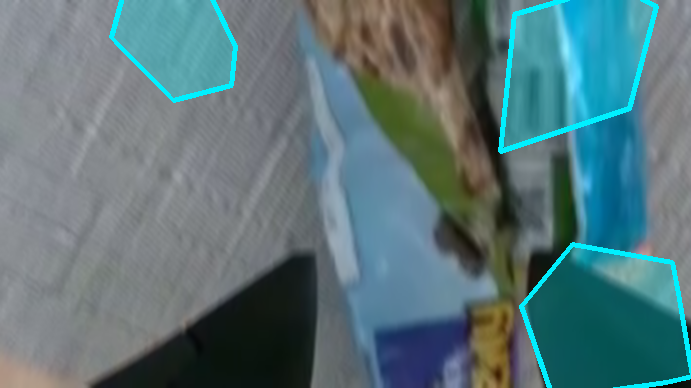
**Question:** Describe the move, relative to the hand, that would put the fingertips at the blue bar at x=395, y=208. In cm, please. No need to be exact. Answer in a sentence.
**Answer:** The arm brings its fingertips to the blue bar at x=395, y=208 by translating the gripper 1cm left, 1cm up and 2cm forward.

